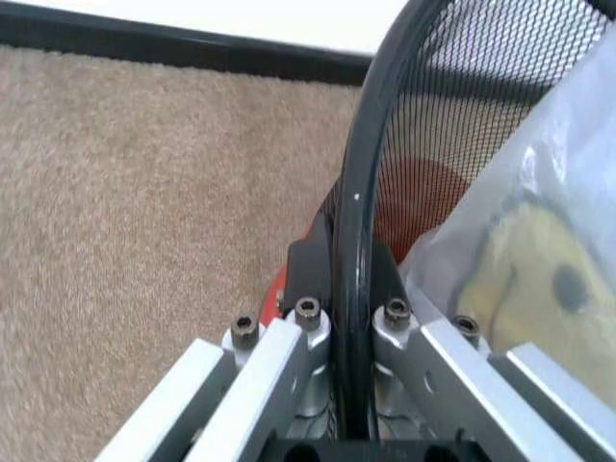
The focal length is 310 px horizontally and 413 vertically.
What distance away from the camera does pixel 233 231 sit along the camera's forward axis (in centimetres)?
39.7

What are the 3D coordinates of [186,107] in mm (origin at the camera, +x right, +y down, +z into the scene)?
(-158, -121, 408)

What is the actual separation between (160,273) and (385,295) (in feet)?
1.08

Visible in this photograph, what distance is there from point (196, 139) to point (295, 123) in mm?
136

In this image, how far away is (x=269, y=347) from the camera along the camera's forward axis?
0.252 feet

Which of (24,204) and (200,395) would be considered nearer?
(200,395)

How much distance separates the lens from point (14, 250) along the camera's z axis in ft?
1.07

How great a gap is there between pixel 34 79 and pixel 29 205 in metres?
0.12

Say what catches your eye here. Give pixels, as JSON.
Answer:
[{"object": "tilted dark mesh trash bin", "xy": [462, 116]}]

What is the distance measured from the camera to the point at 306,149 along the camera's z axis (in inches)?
17.62

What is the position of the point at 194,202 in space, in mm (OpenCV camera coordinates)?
(-140, -26, 390)

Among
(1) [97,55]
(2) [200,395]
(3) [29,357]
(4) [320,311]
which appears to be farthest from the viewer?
(1) [97,55]

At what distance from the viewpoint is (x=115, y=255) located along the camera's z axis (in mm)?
354

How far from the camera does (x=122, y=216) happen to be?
36.3 cm

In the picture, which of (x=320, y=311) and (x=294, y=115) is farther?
(x=294, y=115)

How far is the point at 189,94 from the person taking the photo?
0.41 metres

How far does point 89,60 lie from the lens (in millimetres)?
382

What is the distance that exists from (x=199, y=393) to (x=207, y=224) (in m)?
0.34
